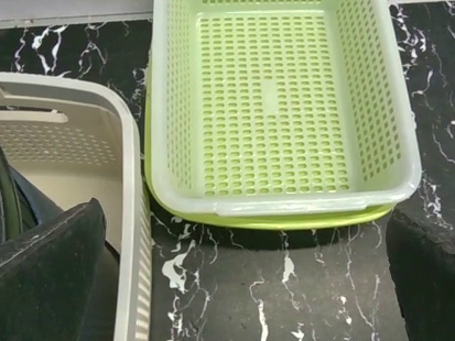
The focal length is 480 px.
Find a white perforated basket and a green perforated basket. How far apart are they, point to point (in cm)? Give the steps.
White perforated basket: pixel (71, 146), depth ~ 49.8 cm
Green perforated basket: pixel (282, 136), depth ~ 58.4 cm
Gap in the image plane ~ 22.8 cm
Depth gap = 58.4 - 49.8 = 8.6 cm
Distance = sqrt(gap in the image plane**2 + depth gap**2) = sqrt(22.8**2 + 8.6**2) = 24.4 cm
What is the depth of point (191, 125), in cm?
57.2
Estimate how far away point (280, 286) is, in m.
0.525
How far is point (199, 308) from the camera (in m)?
0.512
